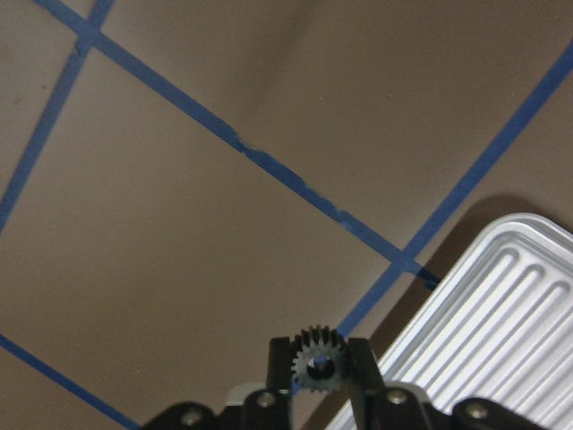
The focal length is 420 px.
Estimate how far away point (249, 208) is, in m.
0.273
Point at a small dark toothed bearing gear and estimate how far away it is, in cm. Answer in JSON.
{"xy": [319, 363], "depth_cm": 14.2}
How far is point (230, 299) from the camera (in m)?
0.293
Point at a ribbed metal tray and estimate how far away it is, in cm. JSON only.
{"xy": [490, 336], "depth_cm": 27.7}
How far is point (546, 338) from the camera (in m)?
0.272
